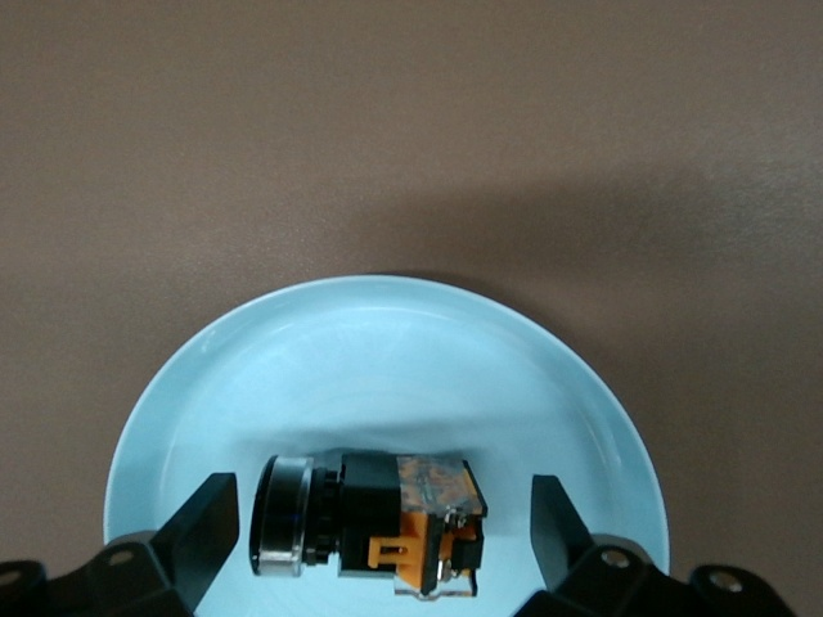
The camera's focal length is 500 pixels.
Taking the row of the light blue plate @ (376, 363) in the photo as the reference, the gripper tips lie below it.
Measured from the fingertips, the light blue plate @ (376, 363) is 4.7 centimetres away.
